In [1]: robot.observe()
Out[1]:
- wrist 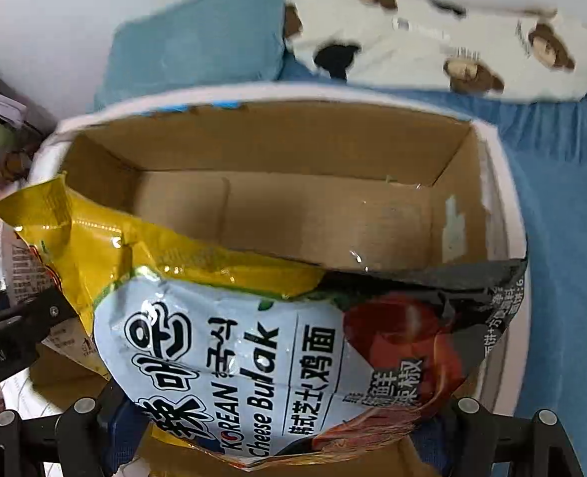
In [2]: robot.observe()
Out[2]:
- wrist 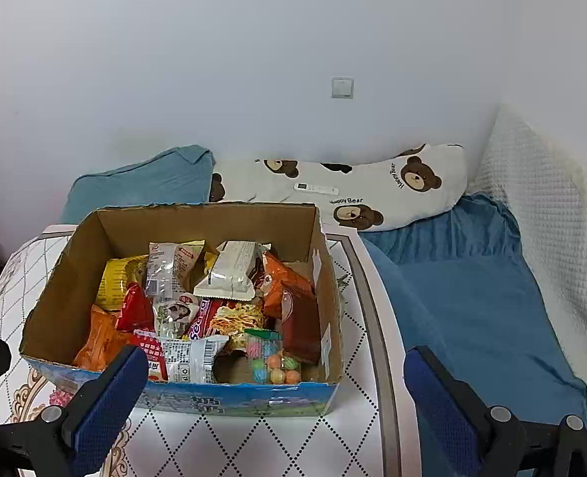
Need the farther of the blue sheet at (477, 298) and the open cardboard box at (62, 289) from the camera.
blue sheet
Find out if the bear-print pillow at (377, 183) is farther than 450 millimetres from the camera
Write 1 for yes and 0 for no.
1
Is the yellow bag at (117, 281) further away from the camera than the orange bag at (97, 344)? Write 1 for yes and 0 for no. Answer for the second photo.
1
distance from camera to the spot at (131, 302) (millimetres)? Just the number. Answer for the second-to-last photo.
60
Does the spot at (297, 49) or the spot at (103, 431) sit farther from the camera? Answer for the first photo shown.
spot at (297, 49)
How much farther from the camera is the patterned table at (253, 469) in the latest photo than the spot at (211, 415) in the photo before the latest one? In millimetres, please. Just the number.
182
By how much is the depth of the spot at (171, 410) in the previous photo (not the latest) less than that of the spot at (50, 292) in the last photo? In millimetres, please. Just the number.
211
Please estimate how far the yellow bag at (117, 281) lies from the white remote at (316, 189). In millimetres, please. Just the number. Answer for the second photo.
853
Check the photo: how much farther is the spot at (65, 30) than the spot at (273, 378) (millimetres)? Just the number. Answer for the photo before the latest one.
702
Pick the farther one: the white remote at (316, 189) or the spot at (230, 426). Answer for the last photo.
white remote at (316, 189)
